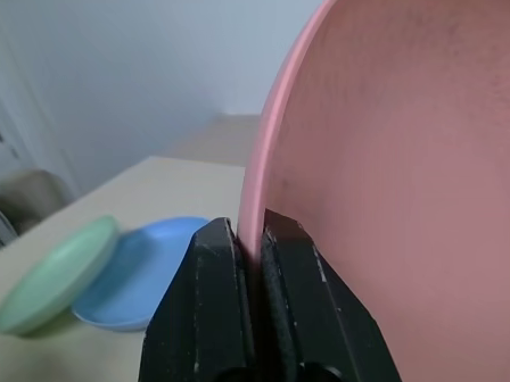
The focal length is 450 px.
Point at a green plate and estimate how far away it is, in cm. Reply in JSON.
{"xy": [50, 272], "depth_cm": 61.3}
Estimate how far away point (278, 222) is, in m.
0.081
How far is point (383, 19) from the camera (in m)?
0.124
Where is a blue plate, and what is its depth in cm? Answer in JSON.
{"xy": [121, 300], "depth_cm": 50.1}
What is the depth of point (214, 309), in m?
0.066
